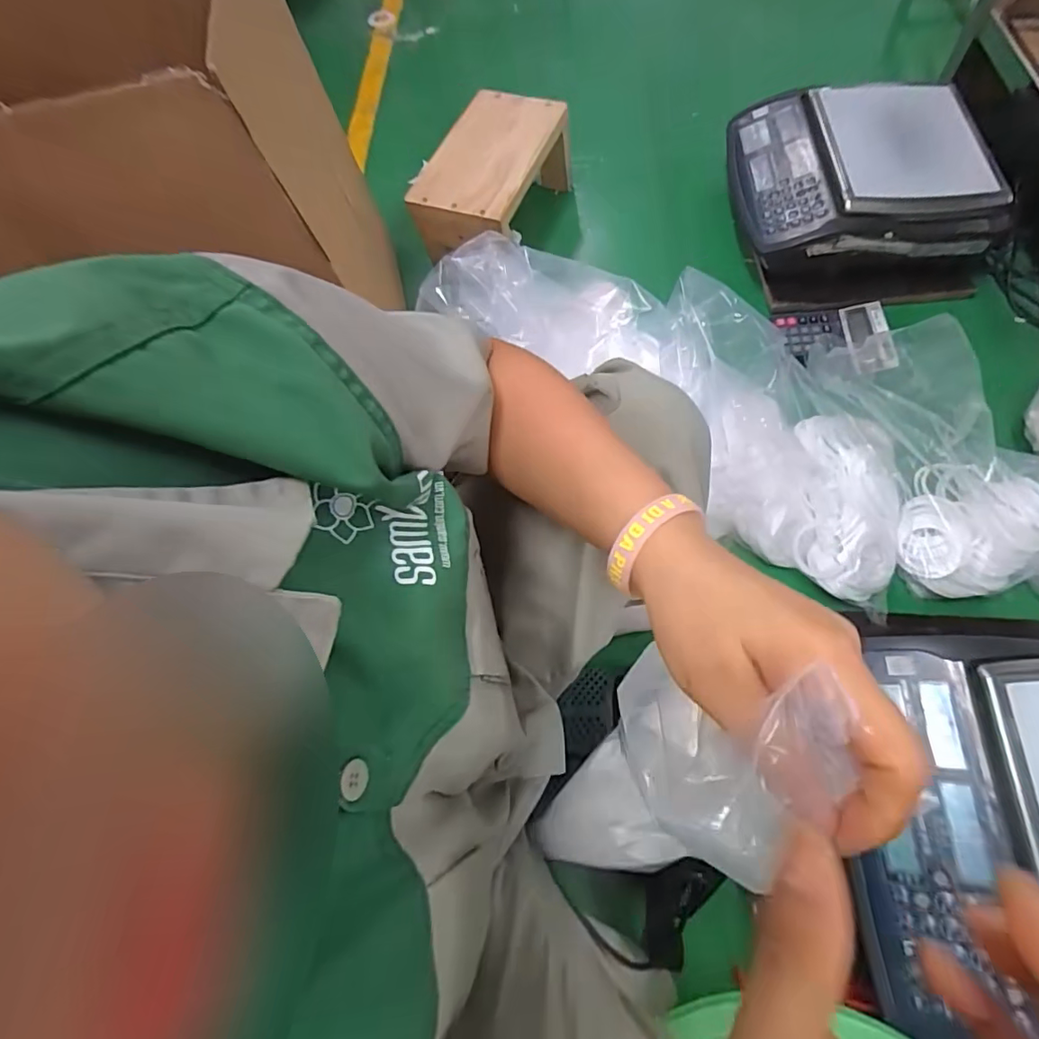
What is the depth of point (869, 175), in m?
0.806
